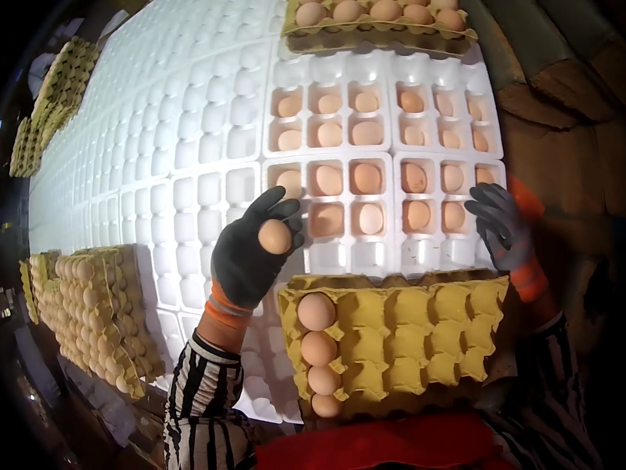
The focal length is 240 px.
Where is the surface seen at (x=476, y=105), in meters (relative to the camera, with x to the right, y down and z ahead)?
(0.270, -0.230, 0.301)

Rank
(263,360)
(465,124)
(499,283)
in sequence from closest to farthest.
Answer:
(499,283)
(465,124)
(263,360)

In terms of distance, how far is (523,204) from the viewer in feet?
3.07

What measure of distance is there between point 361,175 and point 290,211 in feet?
0.38

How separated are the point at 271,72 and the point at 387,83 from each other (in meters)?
0.19

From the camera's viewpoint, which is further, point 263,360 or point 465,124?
point 263,360

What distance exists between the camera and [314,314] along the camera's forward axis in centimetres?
24.3

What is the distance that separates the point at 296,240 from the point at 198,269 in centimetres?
20.1

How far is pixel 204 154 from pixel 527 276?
52.0 cm

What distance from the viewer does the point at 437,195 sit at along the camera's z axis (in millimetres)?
298

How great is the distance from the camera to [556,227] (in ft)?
2.61

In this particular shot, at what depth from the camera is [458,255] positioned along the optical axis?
0.34 meters

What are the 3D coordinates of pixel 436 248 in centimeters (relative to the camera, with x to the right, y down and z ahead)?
(17.2, 1.9, 30.6)

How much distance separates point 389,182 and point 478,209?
127 millimetres

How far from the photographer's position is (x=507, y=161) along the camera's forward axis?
3.086 feet

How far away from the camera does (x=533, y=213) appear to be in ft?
2.94

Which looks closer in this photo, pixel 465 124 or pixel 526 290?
pixel 526 290

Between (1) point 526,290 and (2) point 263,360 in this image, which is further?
(2) point 263,360

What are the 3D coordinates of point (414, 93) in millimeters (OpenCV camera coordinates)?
(149, -224, 306)

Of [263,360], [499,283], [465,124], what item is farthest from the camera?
[263,360]

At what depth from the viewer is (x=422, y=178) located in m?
0.32

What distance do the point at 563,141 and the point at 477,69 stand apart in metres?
1.10

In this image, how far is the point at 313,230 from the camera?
353 mm
